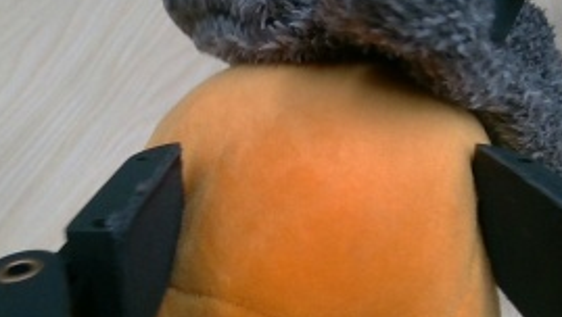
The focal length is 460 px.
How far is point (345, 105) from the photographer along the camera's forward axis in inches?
3.95

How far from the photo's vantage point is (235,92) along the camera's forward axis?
95mm

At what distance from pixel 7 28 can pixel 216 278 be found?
0.336 metres

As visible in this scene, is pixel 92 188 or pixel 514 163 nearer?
pixel 514 163

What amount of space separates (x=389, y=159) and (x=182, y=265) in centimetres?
4.6

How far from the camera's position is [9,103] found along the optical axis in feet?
0.902

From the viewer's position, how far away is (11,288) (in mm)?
58

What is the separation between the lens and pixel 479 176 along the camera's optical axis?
3.47 inches

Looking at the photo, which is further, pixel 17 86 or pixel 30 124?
pixel 17 86

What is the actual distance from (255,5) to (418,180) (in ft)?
0.192

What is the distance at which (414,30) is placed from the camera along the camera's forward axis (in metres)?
0.085

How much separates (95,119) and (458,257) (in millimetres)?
234

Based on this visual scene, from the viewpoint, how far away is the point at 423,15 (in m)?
0.083

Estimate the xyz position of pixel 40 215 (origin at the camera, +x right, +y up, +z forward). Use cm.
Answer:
(-11.6, -2.8, 22.1)

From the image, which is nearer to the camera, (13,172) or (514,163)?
(514,163)

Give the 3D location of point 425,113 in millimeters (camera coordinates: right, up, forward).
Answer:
(33, 10, 102)

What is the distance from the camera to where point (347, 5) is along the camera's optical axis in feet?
0.272
